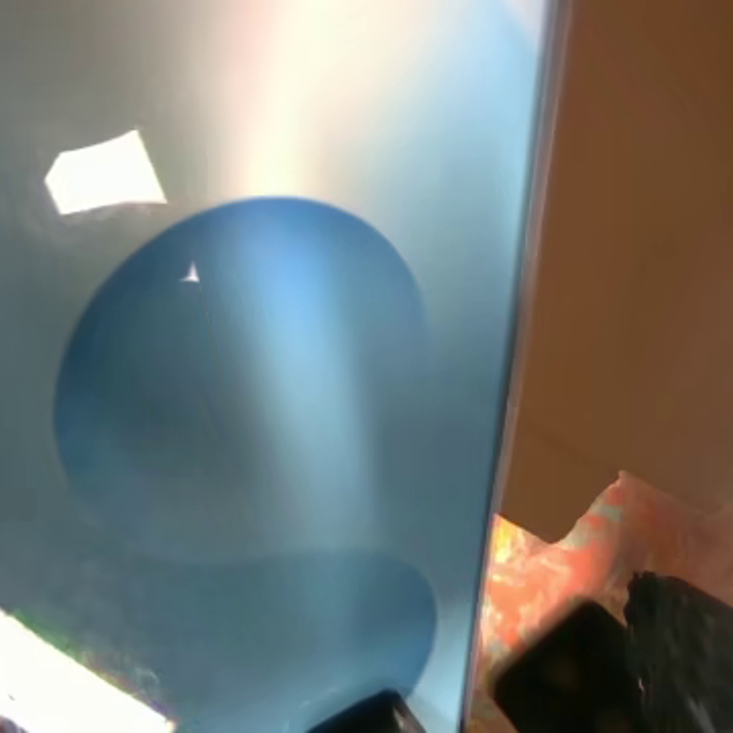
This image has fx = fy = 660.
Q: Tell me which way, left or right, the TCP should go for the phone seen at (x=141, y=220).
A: left
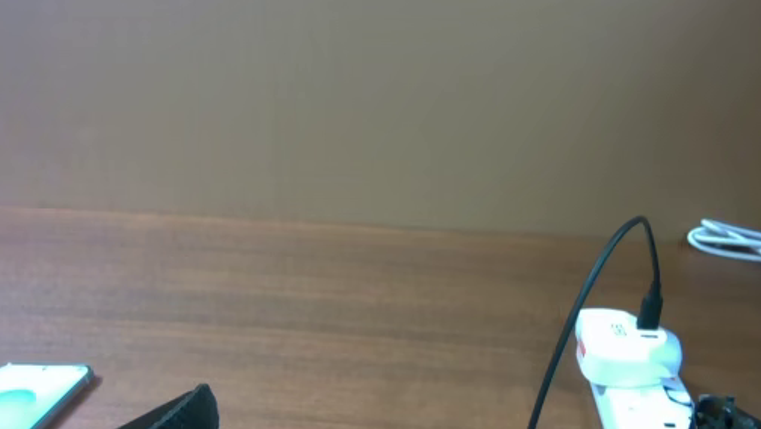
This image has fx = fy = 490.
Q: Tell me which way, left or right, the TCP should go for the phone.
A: left
